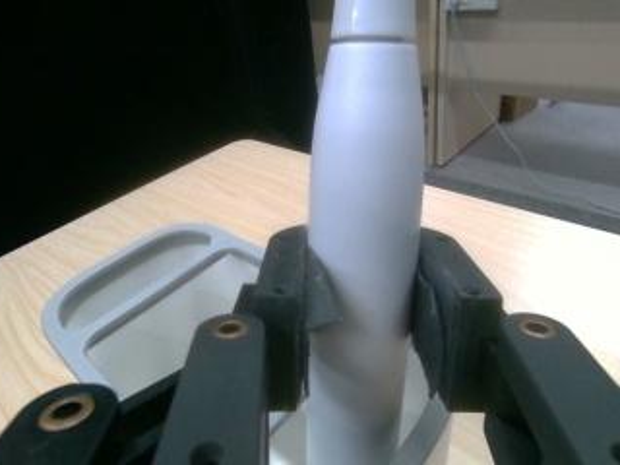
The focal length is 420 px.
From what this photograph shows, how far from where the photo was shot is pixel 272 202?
43.8cm

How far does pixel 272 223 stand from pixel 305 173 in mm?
100

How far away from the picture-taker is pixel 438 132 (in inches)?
64.00

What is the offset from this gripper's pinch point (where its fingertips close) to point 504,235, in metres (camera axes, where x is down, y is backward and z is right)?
(-0.004, -0.225, 0.147)

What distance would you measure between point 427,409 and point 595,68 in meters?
1.450

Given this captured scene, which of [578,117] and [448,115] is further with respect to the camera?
[578,117]

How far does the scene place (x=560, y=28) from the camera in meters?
1.195

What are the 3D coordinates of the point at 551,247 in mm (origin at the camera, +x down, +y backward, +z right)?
(11, -318, 185)

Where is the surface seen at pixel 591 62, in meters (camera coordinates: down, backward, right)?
(-0.490, -1.188, 0.814)

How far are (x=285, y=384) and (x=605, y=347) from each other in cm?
24.7

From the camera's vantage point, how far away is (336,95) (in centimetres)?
8.4

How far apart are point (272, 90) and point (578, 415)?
1241mm

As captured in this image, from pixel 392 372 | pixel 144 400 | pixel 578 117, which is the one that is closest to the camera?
pixel 144 400

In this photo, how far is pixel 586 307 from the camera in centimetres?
26.7

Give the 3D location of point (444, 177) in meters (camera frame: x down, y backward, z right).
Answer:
(-0.219, -1.656, 0.533)

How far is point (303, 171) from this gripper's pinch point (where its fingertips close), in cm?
38.1

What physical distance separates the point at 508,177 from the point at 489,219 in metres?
1.381

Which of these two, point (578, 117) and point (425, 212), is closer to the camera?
point (425, 212)

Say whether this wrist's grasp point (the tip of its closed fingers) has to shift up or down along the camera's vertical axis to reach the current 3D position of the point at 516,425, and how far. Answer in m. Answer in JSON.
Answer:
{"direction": "down", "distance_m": 0.024}

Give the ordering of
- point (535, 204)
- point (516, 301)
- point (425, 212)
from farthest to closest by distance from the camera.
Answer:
point (535, 204) > point (425, 212) > point (516, 301)

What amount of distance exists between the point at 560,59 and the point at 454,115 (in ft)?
1.487

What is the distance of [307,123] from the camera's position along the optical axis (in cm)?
131.8

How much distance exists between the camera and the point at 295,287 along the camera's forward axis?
0.247 feet

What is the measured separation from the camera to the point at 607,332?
9.84 inches

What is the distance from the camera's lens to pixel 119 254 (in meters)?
0.189

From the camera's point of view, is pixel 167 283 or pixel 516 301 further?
pixel 516 301

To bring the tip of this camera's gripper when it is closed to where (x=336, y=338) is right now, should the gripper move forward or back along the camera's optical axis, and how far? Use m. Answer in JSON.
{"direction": "back", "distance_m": 0.024}
